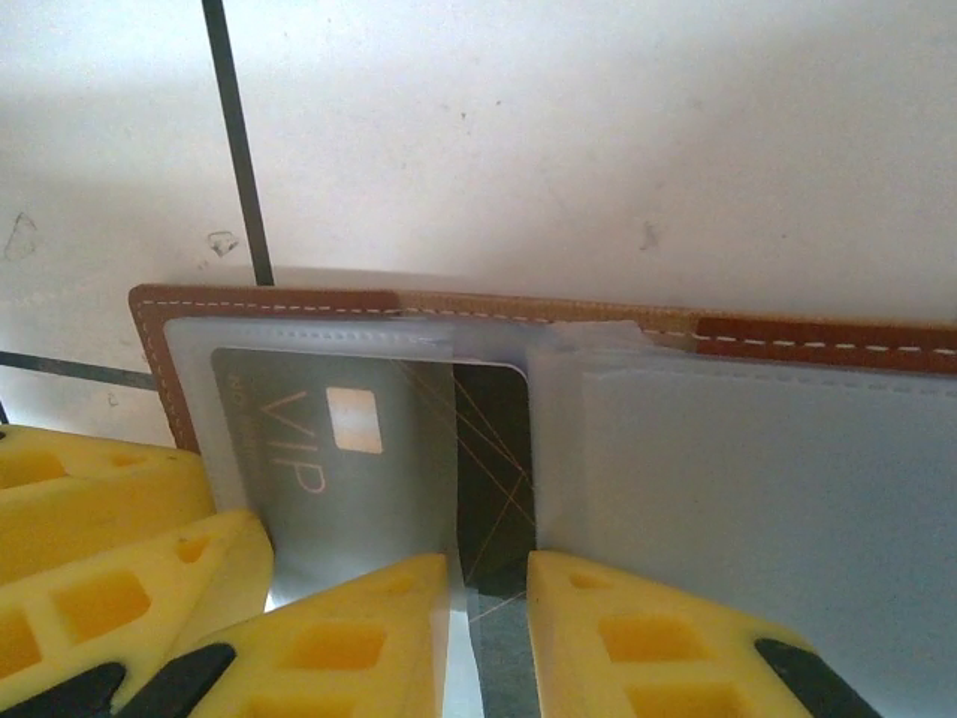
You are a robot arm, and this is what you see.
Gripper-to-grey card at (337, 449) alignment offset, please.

Roughly 1.0 inches left and 0.7 inches up.

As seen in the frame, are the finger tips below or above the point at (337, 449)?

The finger tips appear below the point at (337, 449) in the frame.

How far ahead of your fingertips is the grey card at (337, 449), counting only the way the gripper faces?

0.4 inches more.

